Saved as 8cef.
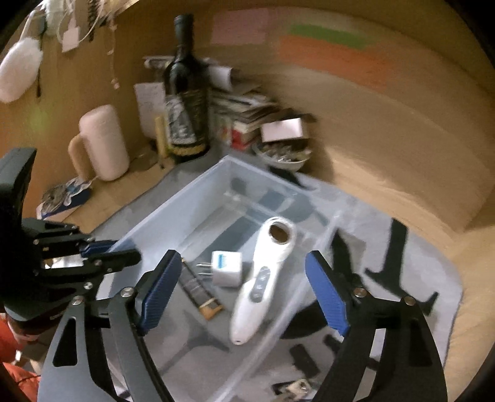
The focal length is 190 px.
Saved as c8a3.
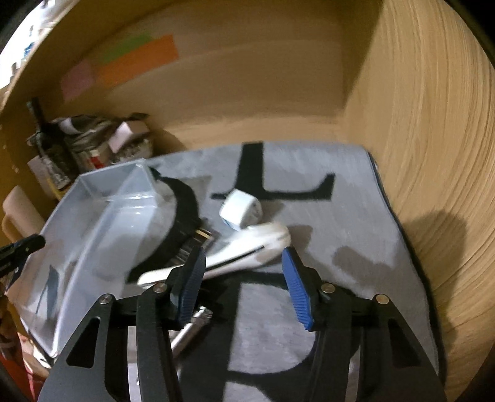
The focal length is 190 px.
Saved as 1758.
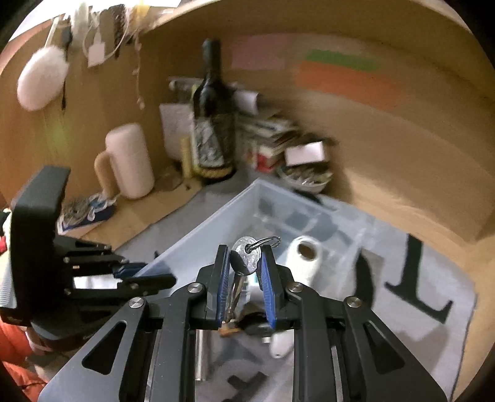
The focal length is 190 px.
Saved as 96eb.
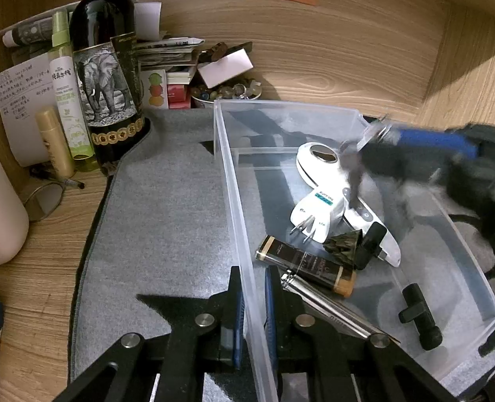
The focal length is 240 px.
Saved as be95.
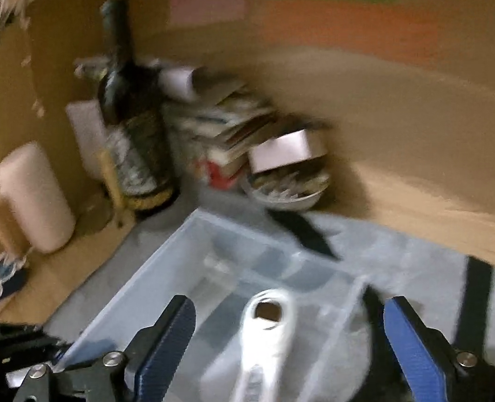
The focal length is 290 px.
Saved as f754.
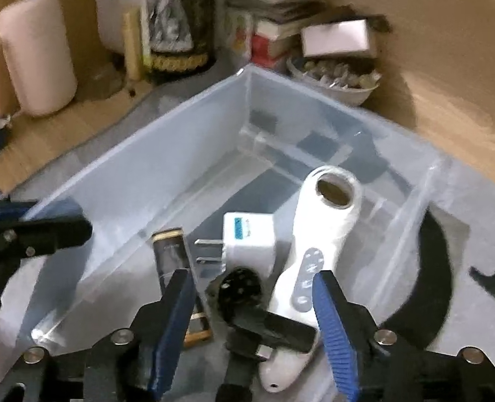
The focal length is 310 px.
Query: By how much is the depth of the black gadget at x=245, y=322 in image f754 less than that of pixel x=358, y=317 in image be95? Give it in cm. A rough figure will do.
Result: 9 cm
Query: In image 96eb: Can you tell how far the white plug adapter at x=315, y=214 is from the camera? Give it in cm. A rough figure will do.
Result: 18 cm
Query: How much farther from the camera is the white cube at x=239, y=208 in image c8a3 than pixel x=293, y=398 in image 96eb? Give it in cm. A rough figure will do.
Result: 9 cm
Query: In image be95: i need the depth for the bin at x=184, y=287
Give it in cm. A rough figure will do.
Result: 27 cm
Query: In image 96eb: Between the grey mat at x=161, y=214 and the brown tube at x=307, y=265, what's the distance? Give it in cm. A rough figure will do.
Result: 13 cm
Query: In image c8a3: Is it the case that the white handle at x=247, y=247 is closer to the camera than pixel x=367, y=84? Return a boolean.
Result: true
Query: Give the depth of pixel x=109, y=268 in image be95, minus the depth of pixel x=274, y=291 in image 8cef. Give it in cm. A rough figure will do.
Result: 11 cm
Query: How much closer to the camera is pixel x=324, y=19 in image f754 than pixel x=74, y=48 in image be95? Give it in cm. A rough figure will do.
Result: 7 cm
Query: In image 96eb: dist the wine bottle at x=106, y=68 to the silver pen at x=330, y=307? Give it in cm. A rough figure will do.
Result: 27 cm
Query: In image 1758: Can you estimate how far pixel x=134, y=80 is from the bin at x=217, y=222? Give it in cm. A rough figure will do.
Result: 35 cm
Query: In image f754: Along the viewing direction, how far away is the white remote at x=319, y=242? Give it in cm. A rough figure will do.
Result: 19 cm
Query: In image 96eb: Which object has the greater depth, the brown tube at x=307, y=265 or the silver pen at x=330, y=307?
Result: the brown tube
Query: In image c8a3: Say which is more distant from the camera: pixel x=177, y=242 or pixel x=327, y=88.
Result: pixel x=327, y=88
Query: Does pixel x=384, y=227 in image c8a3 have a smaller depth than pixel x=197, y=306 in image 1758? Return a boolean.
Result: false
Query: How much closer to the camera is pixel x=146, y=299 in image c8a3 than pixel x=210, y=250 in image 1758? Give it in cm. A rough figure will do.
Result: 17 cm
